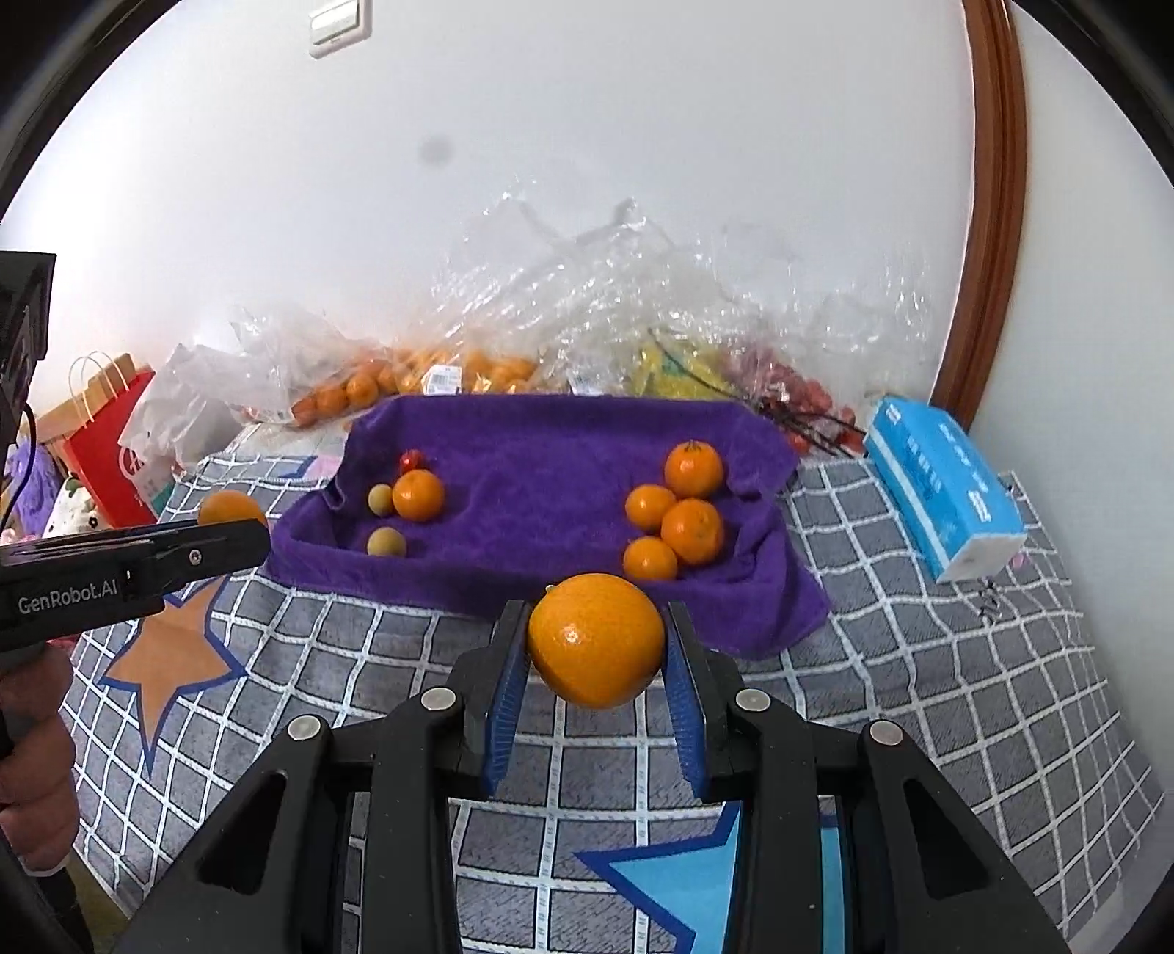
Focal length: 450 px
Identify the blue tissue pack and give its position relative to the camera as x, y, z in meters, using the axes x right, y down, z forward. Answer: (0.250, 0.014, 0.233)
